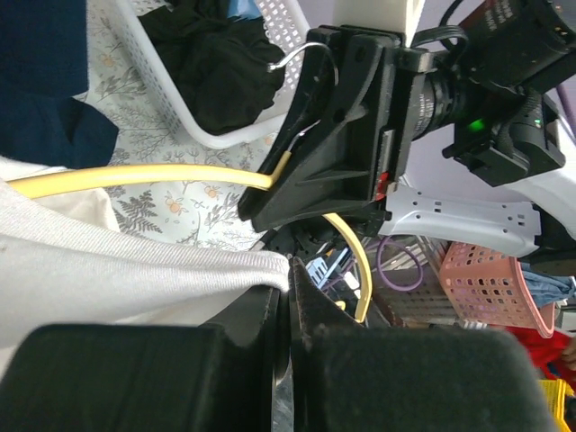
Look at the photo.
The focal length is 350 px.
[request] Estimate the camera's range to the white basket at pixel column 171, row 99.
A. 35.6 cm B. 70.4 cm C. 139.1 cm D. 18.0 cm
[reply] A.
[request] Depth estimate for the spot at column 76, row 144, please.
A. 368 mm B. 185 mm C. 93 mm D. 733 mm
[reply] A.
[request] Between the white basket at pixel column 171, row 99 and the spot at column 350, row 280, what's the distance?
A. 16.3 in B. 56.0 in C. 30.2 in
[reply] A.
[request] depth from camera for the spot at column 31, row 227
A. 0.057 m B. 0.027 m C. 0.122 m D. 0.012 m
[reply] C.
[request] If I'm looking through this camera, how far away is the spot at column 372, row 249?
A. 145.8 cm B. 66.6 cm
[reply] B.
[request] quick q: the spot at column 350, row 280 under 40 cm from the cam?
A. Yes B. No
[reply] B.
